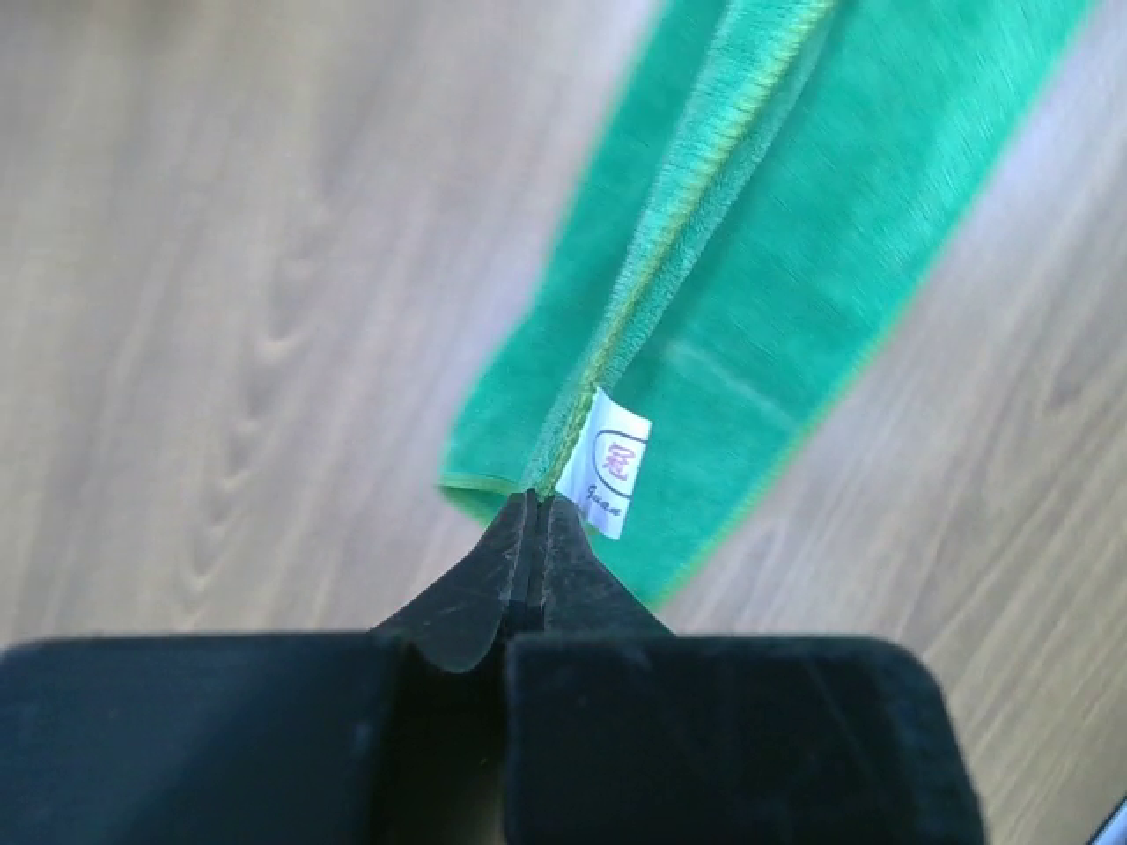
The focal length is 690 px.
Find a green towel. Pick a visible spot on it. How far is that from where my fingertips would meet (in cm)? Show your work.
Where the fingertips would meet: at (541, 507), depth ≈ 14.9 cm
Green towel: at (796, 150), depth ≈ 23.6 cm
Forward = object depth − fingertip depth = 23.6 − 14.9 = 8.7 cm
Right of the fingertips ≈ 8.5 cm
Down from the fingertips ≈ -11.4 cm
Total distance = √(forward² + right² + down²) = √(8.7² + 8.5² + (-11.4)²) = 16.7 cm
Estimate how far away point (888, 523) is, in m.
0.26
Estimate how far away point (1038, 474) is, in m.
0.25
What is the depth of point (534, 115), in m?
0.25
